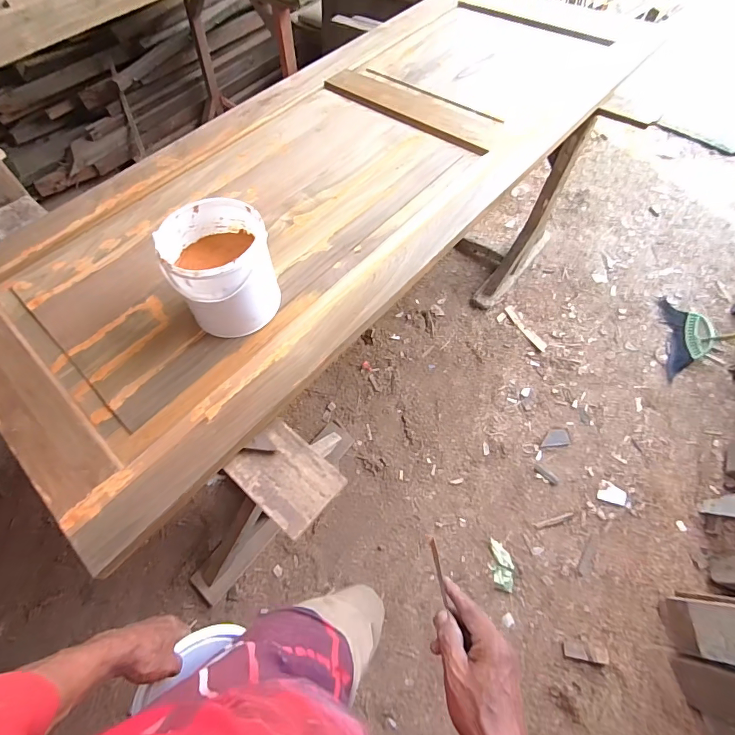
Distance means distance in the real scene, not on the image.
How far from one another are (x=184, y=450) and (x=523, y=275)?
1656mm

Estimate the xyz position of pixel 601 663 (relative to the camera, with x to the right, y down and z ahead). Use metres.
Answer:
(0.624, 0.798, 1.239)

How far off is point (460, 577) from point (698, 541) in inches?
28.66

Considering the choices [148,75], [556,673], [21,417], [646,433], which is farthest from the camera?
[148,75]

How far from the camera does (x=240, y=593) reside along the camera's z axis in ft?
4.08

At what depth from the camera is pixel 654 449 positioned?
153.2 cm

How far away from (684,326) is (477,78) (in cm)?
127.2

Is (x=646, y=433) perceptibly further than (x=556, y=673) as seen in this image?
Yes

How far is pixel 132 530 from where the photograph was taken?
615mm

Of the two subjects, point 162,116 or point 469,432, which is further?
point 162,116

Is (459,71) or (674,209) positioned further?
(674,209)

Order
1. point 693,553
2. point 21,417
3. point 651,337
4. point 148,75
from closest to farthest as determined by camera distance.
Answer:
point 21,417, point 693,553, point 651,337, point 148,75

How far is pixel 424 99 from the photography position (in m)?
1.19

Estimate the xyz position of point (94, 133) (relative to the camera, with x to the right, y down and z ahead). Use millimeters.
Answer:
(-1457, -1243, 1988)

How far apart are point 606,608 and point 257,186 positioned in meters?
1.53

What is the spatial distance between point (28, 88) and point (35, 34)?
35.61 inches

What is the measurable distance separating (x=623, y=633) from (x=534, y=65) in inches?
66.99

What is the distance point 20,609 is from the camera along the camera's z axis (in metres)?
1.18

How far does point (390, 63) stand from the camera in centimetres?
129.5

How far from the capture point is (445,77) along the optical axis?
1.25m

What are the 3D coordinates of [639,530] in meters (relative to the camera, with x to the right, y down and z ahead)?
(0.833, 0.498, 1.399)

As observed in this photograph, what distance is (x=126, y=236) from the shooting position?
0.91 metres

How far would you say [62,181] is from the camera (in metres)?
2.00
